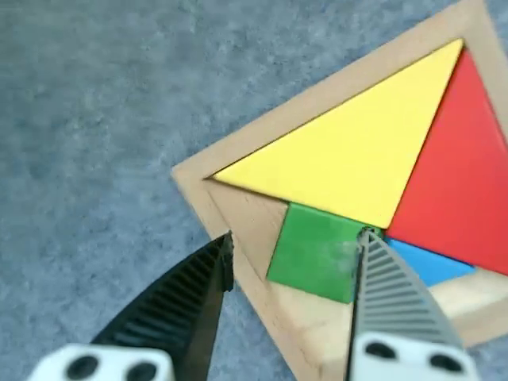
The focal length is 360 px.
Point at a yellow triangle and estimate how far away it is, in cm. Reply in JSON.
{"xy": [357, 151], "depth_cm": 12.7}
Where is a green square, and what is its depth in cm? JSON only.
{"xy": [313, 250], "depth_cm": 13.9}
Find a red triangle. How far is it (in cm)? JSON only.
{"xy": [464, 182], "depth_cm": 12.6}
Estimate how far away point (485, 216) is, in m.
0.129
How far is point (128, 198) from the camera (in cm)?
15.2
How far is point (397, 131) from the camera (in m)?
0.124
